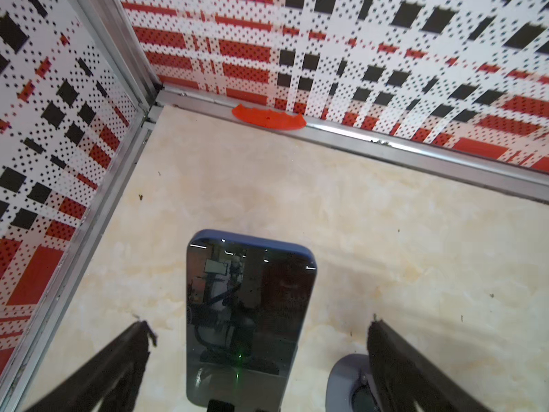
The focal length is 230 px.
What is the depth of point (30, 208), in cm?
26.6
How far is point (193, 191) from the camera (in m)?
0.31
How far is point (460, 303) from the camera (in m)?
0.27
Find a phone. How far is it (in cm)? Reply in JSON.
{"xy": [251, 276], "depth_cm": 12.7}
